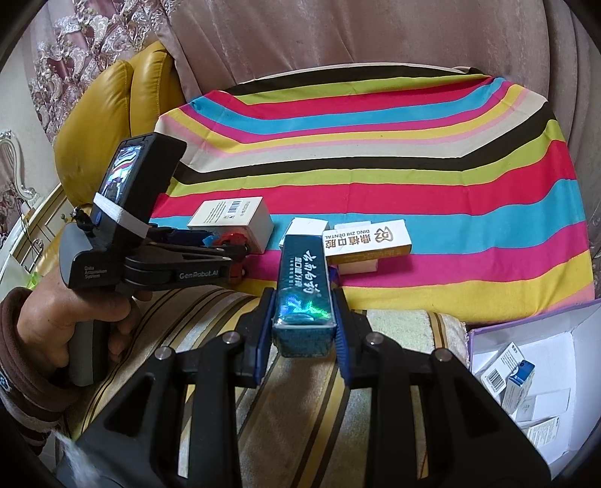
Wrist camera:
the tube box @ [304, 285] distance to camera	11 cm
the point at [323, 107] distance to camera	56 cm
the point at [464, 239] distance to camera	22 cm
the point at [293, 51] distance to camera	50 cm
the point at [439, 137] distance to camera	39 cm
